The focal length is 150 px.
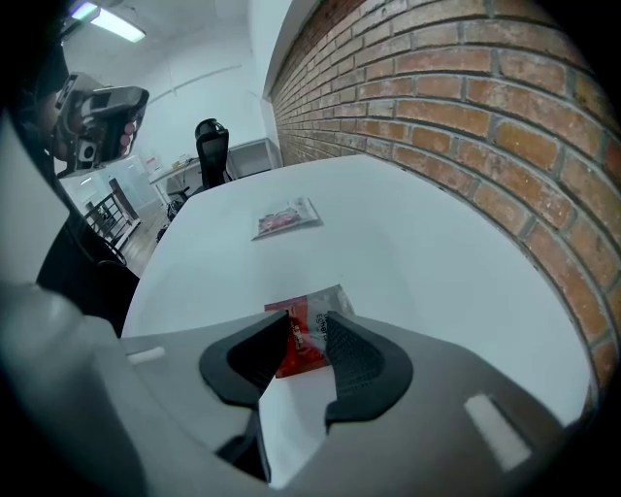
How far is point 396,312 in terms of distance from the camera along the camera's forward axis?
10.0 cm

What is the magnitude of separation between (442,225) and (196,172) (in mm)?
3112

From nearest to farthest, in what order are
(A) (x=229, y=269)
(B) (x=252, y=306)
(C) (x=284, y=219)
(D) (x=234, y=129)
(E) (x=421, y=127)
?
1. (B) (x=252, y=306)
2. (A) (x=229, y=269)
3. (C) (x=284, y=219)
4. (E) (x=421, y=127)
5. (D) (x=234, y=129)

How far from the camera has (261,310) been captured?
115 mm

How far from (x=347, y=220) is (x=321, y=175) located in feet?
0.62

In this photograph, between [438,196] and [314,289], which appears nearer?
[314,289]

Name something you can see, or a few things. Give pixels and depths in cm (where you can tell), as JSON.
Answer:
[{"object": "red packet", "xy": [299, 345]}, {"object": "white table", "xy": [437, 252], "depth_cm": 13.3}]

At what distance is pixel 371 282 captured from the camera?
12.2 centimetres

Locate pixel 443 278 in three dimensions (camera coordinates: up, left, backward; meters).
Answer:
(-0.031, -0.129, -0.112)

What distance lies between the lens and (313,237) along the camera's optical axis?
0.17 m

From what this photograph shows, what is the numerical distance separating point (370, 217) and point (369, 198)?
0.06m

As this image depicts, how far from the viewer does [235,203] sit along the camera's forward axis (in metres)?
0.27

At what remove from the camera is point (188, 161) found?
1.84 m

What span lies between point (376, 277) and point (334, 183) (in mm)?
218

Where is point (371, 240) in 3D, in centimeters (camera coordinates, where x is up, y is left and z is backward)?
(0.7, -6.8, -16.0)

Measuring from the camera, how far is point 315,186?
0.28 metres

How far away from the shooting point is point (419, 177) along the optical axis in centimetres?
28.0

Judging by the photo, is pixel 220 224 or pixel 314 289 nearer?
pixel 314 289
